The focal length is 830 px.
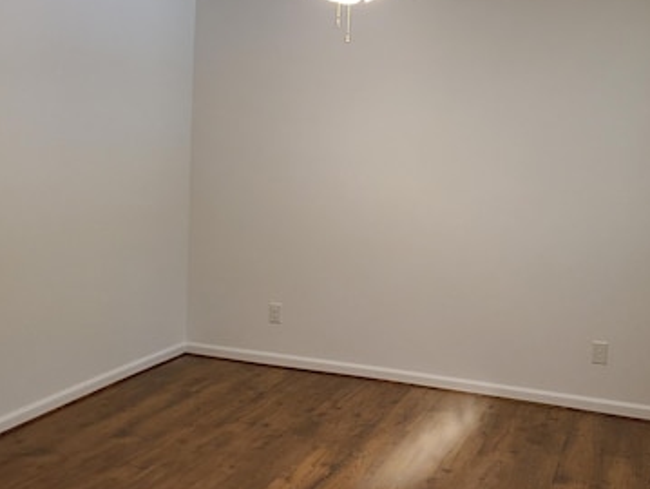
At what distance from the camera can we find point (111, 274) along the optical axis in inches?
183

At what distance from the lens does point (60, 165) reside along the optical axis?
415 centimetres

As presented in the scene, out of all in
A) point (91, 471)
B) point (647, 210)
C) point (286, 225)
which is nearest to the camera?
point (91, 471)

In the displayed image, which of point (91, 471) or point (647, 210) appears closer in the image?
point (91, 471)

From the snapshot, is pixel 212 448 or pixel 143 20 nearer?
pixel 212 448

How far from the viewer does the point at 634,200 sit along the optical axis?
14.2ft

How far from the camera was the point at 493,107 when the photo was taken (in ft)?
14.9

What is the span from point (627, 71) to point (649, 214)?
0.76 m

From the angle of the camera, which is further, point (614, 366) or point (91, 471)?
point (614, 366)

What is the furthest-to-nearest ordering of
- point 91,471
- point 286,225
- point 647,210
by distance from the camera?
point 286,225 → point 647,210 → point 91,471

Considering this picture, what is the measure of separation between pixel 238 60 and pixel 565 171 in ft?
6.81

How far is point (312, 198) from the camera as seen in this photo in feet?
16.4

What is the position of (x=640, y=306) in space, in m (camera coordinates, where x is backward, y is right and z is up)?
(-4.39, 1.68, -0.33)

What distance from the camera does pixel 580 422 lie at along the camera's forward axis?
4.36 meters

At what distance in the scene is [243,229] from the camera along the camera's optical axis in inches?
205

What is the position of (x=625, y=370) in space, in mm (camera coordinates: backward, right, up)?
(-4463, 1620, -676)

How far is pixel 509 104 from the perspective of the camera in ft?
14.8

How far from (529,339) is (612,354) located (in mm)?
447

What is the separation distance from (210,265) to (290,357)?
2.53ft

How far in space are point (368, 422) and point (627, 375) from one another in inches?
56.5

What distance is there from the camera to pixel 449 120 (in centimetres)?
463

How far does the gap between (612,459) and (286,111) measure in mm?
2638

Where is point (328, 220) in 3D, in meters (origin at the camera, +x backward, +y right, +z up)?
(-4.98, 0.02, 0.15)
